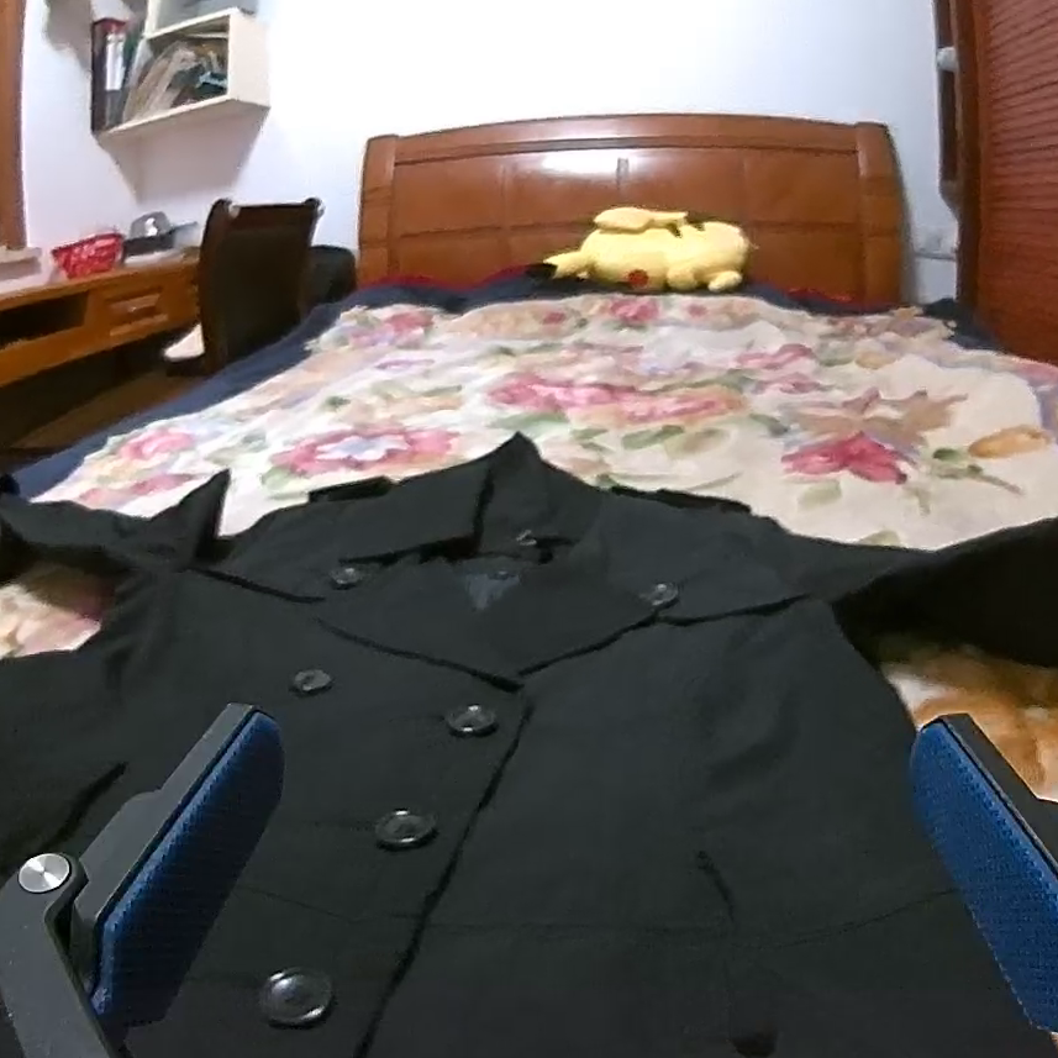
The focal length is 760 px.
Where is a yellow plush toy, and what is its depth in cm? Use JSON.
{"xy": [633, 247], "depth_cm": 173.9}
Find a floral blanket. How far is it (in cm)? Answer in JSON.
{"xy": [874, 426], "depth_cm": 84.3}
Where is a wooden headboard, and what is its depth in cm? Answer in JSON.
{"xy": [463, 203], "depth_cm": 195.4}
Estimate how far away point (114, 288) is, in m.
1.542
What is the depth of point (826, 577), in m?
0.447
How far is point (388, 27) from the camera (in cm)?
187.9
